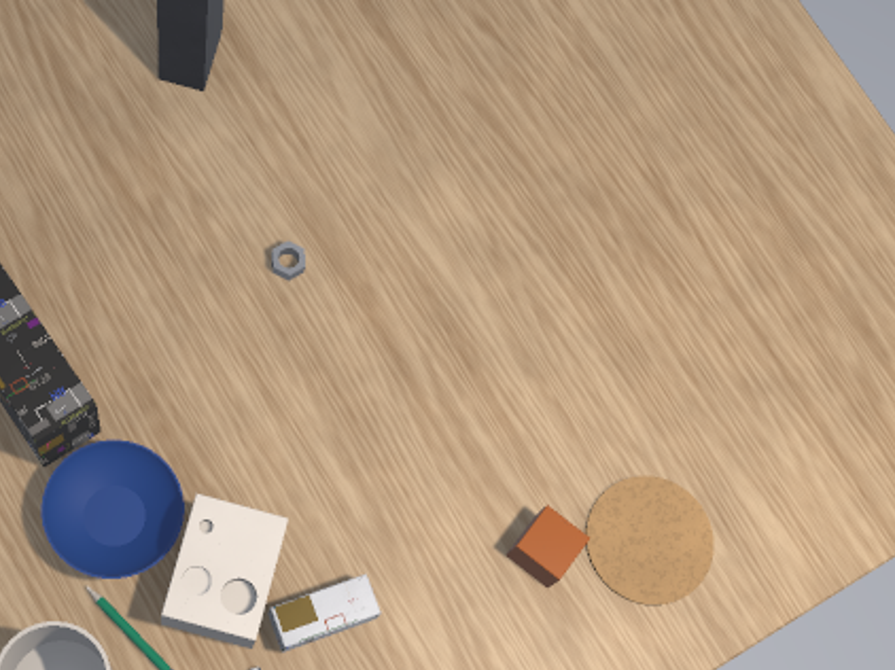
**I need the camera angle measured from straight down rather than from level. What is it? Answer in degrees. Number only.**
21

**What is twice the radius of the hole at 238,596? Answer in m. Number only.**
0.03

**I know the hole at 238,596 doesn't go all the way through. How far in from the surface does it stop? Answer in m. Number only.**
0.01

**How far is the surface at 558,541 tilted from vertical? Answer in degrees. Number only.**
90

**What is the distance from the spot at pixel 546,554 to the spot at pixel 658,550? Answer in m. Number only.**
0.11

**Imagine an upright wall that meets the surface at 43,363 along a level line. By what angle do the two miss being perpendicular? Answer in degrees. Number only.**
0

